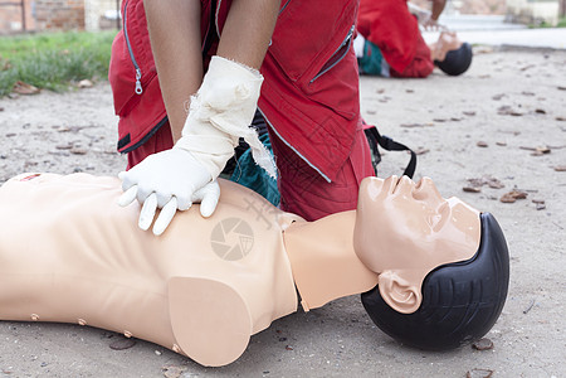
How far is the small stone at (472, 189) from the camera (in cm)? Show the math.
Opposite edges: (462, 188), (481, 190)
Physical size ~ 6.9 cm
Apparent size = sqrt((481 - 462)**2 + (190 - 188)**2) = 19 px
Focal length ~ 720 px
Distance from the camera = focal length * physical size / apparent size = 720 * 6.9 / 19 = 261.5 cm
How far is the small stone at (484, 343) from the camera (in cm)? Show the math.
Opposite edges: (471, 347), (493, 343)
Physical size ~ 4.8 cm
Apparent size = sqrt((493 - 471)**2 + (347 - 343)**2) = 22 px
Distance from the camera = focal length * physical size / apparent size = 720 * 4.8 / 22 = 157.1 cm
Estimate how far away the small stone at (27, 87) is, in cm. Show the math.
Opposite edges: (14, 84), (38, 93)
Physical size ~ 13.7 cm
Apparent size = sqrt((38 - 14)**2 + (93 - 84)**2) = 26 px
Distance from the camera = focal length * physical size / apparent size = 720 * 13.7 / 26 = 379.4 cm
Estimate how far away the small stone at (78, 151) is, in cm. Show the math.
Opposite edges: (69, 150), (87, 152)
Physical size ~ 7.1 cm
Apparent size = sqrt((87 - 69)**2 + (152 - 150)**2) = 18 px
Distance from the camera = focal length * physical size / apparent size = 720 * 7.1 / 18 = 284.0 cm
